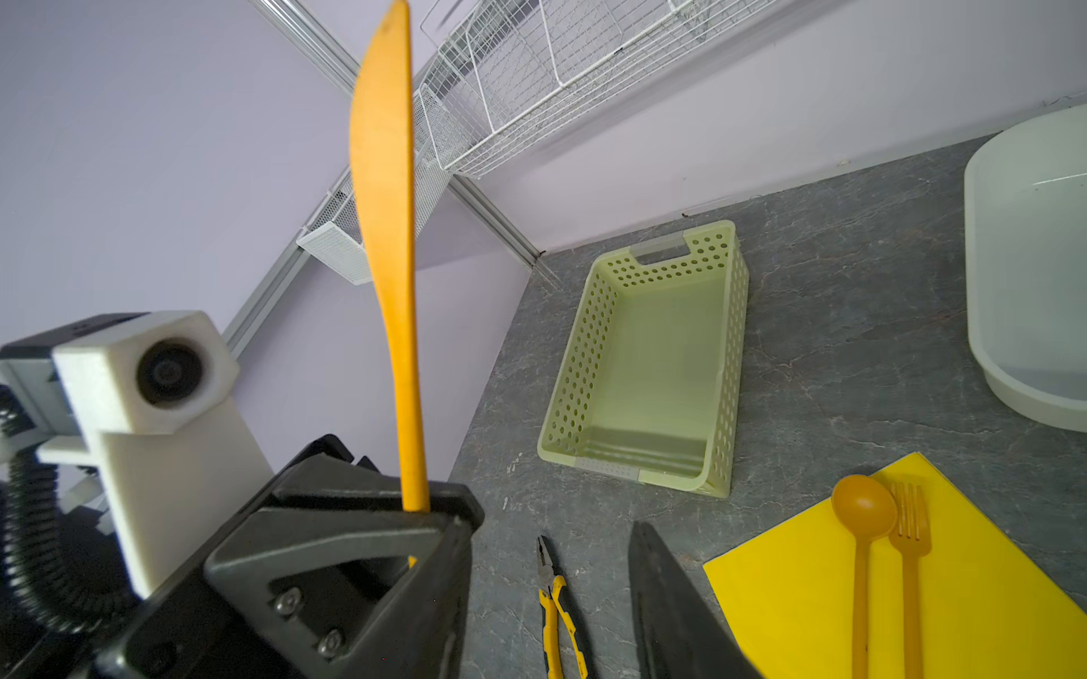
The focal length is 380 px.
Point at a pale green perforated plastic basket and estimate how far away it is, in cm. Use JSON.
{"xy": [731, 352], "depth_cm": 40.6}
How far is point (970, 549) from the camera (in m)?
0.268
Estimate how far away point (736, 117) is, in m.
0.510
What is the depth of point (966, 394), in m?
0.310
